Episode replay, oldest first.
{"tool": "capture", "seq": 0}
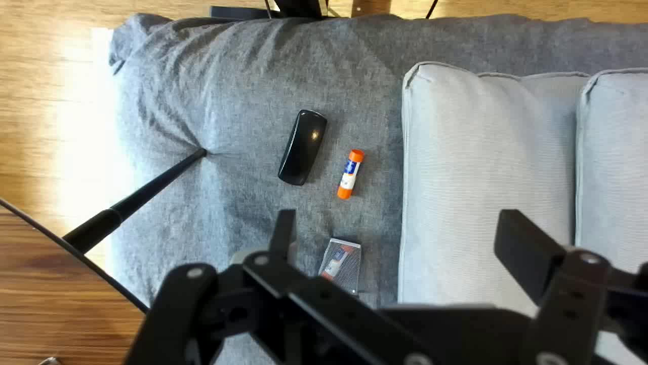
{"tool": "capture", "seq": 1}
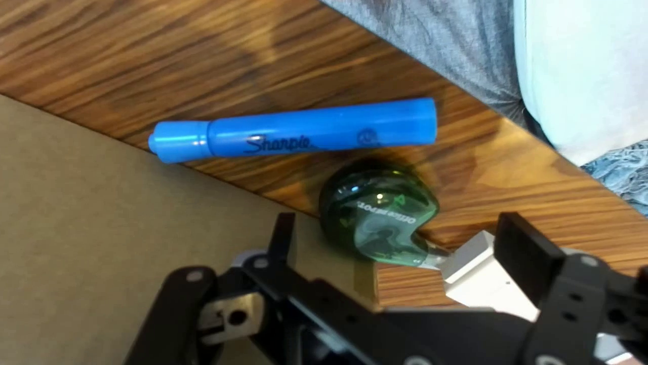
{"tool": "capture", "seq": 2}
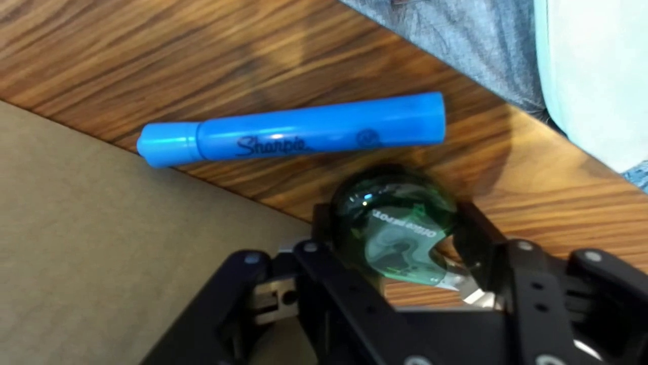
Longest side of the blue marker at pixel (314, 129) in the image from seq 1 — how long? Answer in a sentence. The longest measurement of the blue marker at pixel (314, 129) in the image from seq 1 is around 4.7 in.
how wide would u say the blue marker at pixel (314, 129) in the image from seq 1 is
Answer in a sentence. To grasp the blue marker at pixel (314, 129) in the image from seq 1, the gripper must open about 0.7 in.
